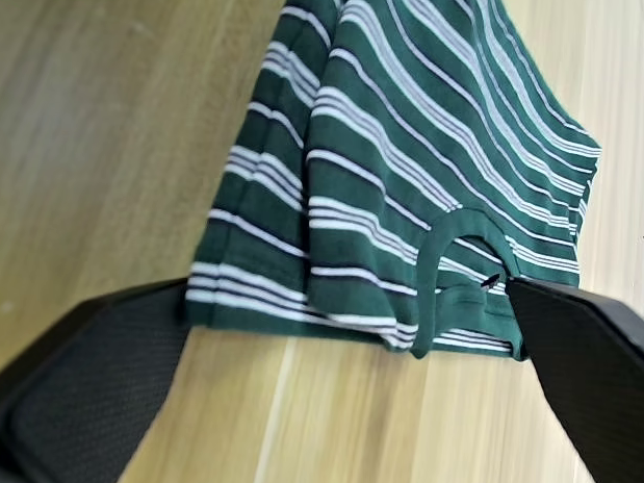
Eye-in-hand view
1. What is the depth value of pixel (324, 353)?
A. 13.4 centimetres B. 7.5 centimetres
A. 13.4 centimetres
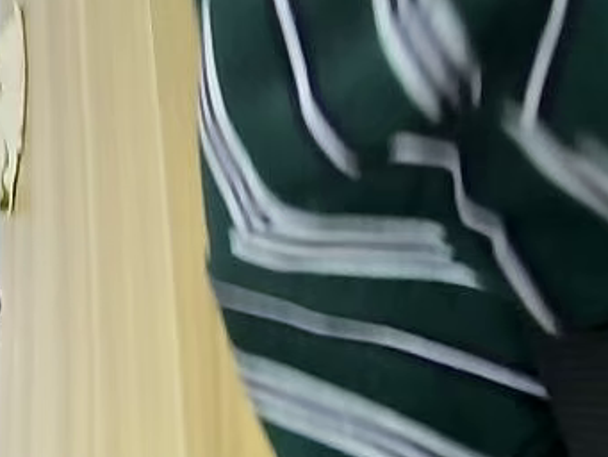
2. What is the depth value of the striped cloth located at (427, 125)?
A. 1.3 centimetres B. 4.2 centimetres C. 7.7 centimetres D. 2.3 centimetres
C. 7.7 centimetres
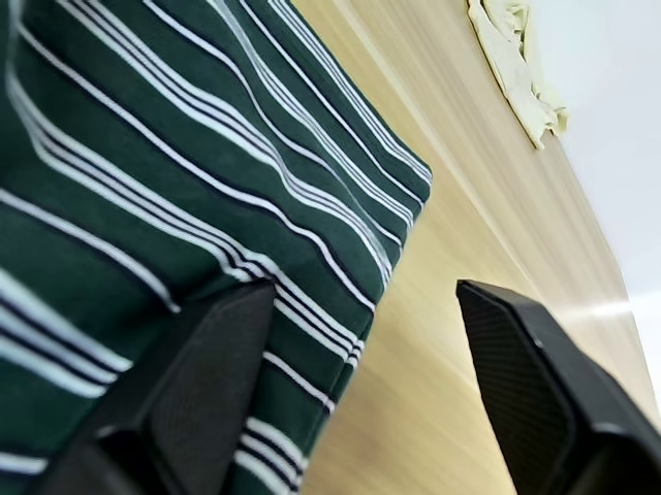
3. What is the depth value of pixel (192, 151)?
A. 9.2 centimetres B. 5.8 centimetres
A. 9.2 centimetres
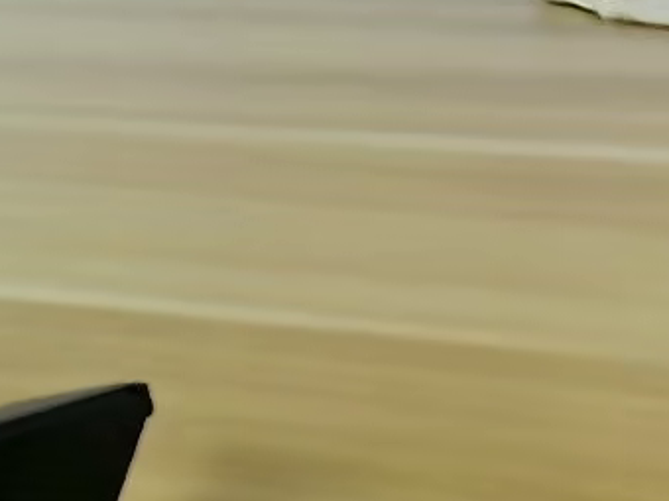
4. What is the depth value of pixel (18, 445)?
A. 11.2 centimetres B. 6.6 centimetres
B. 6.6 centimetres
